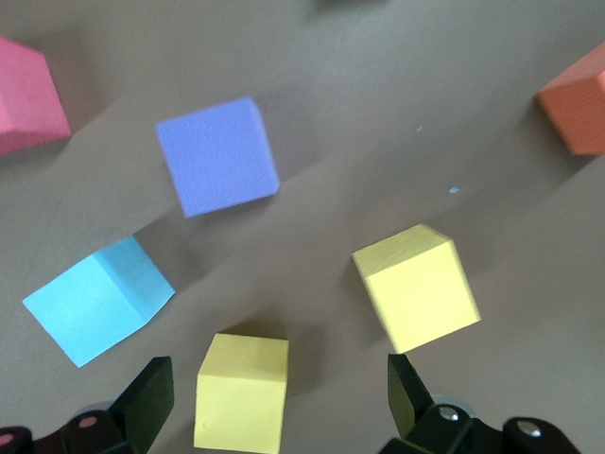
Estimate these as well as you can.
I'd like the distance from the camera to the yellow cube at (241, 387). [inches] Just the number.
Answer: 10.0
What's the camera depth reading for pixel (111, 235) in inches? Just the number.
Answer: 11.5
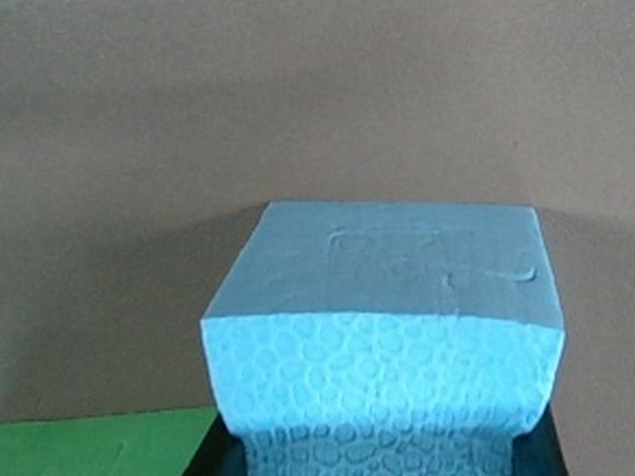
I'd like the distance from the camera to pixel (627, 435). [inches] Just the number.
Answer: 8.0
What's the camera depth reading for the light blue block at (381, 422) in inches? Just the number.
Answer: 5.6
